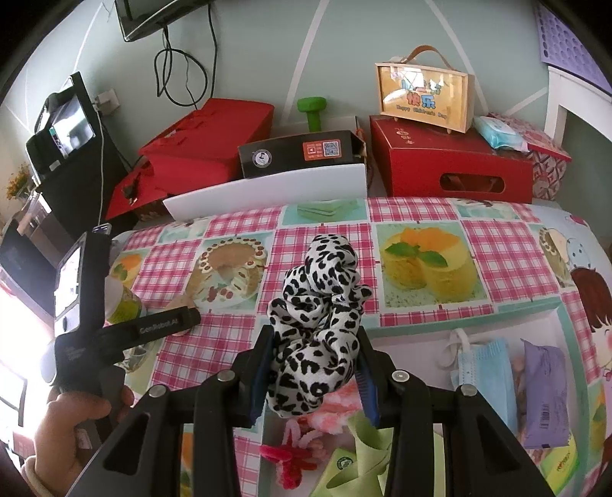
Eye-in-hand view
<question>What's the camera depth reading for the spot at column 361, row 249, in centimetres?</question>
<answer>The depth of the spot at column 361, row 249 is 25.5 cm.</answer>
<question>Can you tell how far the spot at column 352, row 418 is from the camera, in centimetres?</question>
<answer>Relative to the camera, the spot at column 352, row 418 sits at a depth of 10.9 cm.</answer>
<question>Which lies at a shorter distance from the camera: the spot at column 419, row 327 or the spot at column 463, row 105?</question>
<answer>Between the spot at column 419, row 327 and the spot at column 463, row 105, the one that comes first in depth is the spot at column 419, row 327.</answer>
<question>Is the spot at column 277, row 464 nearer than 8 cm to the camera or not? True or false?</question>
<answer>false</answer>
<question>Camera-wise, the spot at column 338, row 179 or the spot at column 359, row 418, which is closer?</question>
<answer>When the spot at column 338, row 179 and the spot at column 359, row 418 are compared by distance to the camera, the closer is the spot at column 359, row 418.</answer>
<question>how far away is the spot at column 361, row 249 from the spot at column 277, row 464
Answer in centimetres.</question>
<answer>Straight-line distance, the spot at column 277, row 464 to the spot at column 361, row 249: 22.1 cm.</answer>
